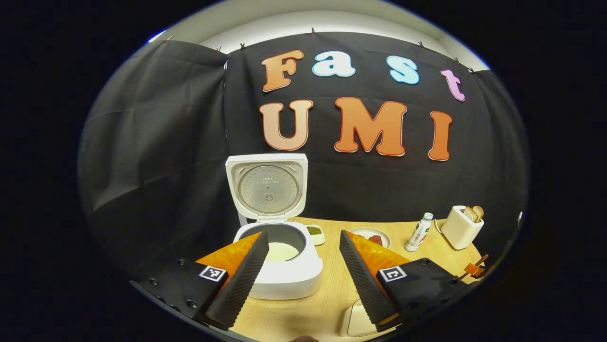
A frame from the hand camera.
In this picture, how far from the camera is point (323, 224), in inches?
Approximately 28.2 in
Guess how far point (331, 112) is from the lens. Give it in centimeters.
Approximately 66.9 cm
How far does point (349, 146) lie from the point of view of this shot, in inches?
Approximately 26.7 in
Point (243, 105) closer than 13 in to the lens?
No
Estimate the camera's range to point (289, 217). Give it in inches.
Approximately 20.2 in
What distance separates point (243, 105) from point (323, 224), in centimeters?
Approximately 93.6 cm
